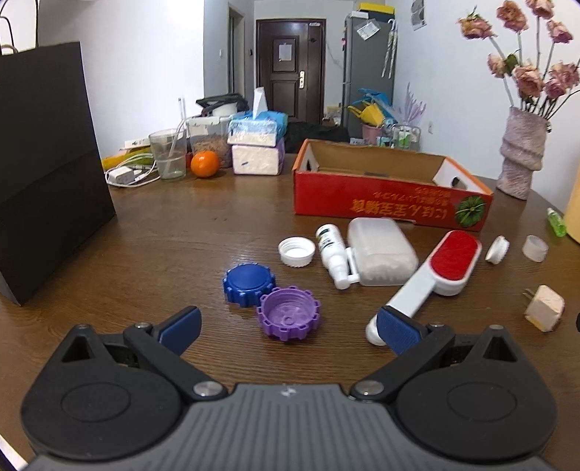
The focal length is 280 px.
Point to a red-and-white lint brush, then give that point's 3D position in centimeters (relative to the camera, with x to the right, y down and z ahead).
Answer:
(432, 274), at (15.3, 4.2, 26.6)

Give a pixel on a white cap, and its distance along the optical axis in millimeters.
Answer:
(297, 251), 320 millimeters

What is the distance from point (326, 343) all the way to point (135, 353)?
0.590 ft

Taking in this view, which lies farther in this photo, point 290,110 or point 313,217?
point 290,110

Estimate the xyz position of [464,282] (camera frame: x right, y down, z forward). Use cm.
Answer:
(19.0, 5.0, 25.5)

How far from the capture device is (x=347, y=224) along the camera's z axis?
401 millimetres

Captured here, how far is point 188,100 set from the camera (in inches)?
97.71

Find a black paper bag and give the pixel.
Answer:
[43, 167]

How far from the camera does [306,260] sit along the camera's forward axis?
309 millimetres

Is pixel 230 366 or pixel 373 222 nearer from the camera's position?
pixel 230 366

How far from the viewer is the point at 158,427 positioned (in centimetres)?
4.1

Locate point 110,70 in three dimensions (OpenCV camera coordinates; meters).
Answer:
(-2.077, -1.930, 2.267)

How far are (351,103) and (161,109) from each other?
6.793 feet

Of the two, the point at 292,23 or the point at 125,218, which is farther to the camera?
the point at 292,23

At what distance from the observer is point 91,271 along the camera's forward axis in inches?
11.54

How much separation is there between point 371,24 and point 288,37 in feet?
6.809

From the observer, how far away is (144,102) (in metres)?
2.490

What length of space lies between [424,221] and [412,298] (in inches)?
7.78

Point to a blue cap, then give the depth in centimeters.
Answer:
(249,280), 26.9 centimeters

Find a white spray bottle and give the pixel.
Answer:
(335, 255)

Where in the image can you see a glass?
[167,154]

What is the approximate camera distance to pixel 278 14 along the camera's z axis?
3.544 meters

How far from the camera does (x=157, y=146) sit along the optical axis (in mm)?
515
